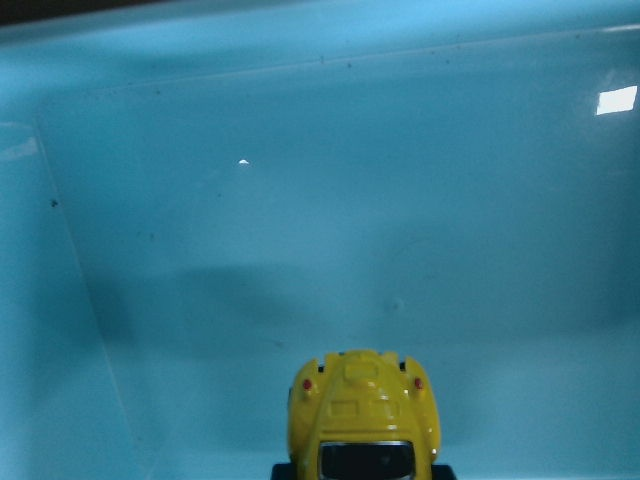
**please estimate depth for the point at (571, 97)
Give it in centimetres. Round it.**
18 centimetres.

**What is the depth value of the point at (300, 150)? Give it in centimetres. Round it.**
20 centimetres.

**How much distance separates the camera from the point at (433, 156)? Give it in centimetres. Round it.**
19 centimetres.

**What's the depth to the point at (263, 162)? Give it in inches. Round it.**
8 inches.

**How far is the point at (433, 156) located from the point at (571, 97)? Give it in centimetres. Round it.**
6 centimetres.

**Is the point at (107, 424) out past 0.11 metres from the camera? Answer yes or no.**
Yes.

